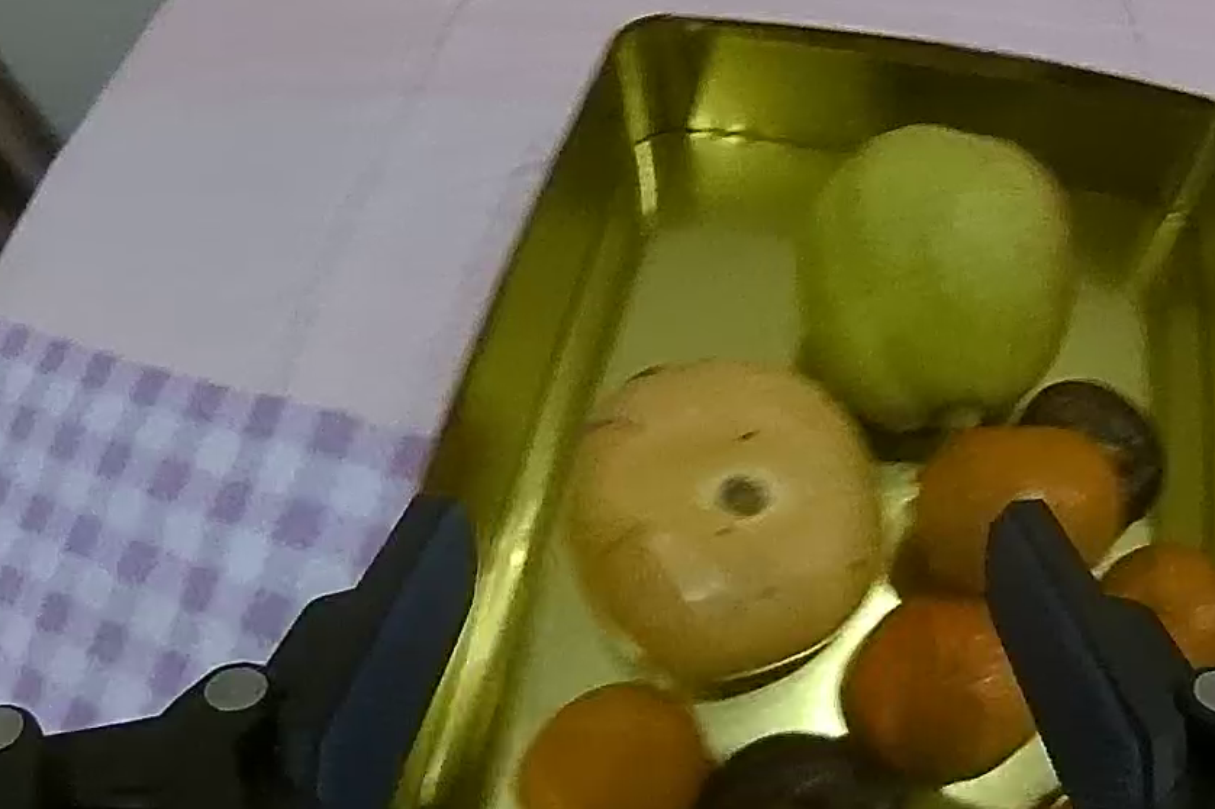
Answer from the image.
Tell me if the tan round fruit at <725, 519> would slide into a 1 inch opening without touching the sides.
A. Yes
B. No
B. No
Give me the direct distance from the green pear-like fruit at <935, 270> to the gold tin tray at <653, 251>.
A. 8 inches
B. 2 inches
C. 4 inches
C. 4 inches
